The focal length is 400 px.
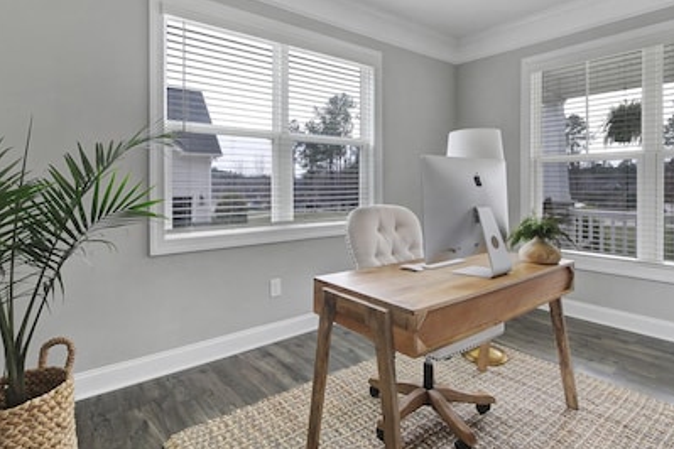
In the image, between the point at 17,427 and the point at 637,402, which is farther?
the point at 637,402

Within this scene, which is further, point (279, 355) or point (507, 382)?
point (279, 355)

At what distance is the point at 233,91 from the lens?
2.72 m

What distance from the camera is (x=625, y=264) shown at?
3.15m

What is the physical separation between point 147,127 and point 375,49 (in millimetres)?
2079

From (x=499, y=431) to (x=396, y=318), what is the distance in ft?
3.33

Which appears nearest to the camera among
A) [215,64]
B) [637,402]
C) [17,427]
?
[17,427]

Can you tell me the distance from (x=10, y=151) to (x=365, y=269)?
1837 mm

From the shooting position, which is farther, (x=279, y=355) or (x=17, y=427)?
(x=279, y=355)

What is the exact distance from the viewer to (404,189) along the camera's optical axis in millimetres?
3790

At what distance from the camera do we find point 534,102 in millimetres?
3620

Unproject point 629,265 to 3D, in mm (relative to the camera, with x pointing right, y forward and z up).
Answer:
(2270, 3133, -305)

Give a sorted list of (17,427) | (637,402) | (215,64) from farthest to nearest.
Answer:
(215,64)
(637,402)
(17,427)

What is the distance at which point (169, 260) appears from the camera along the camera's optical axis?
2.53m

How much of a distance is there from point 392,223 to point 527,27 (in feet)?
8.58

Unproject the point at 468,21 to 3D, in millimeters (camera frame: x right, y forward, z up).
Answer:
(1221, 3590, 1899)

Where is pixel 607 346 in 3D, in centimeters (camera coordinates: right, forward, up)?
(187, 284, -83)

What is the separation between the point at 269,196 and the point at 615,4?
10.1 feet

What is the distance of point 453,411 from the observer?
79.0 inches

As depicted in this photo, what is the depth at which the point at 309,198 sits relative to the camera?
3.24m

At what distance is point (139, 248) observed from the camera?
2401mm

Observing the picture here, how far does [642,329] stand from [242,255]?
9.89 feet

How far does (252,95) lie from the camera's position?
2806mm
